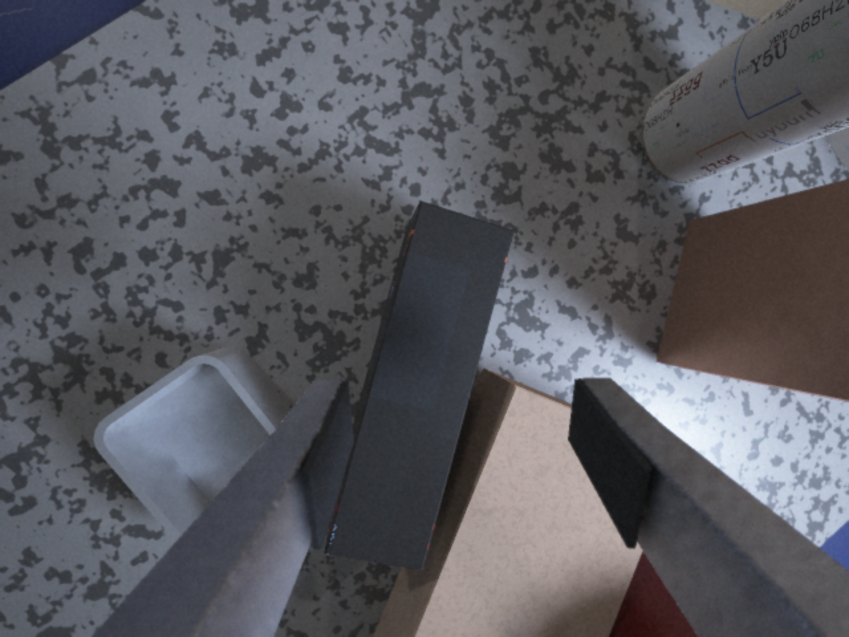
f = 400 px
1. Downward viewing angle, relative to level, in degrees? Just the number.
82
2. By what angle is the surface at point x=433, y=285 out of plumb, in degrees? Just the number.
90
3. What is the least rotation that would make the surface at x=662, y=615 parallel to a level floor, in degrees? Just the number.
89
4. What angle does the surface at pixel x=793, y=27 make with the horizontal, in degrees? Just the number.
90
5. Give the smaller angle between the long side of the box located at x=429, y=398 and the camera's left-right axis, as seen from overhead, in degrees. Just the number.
75
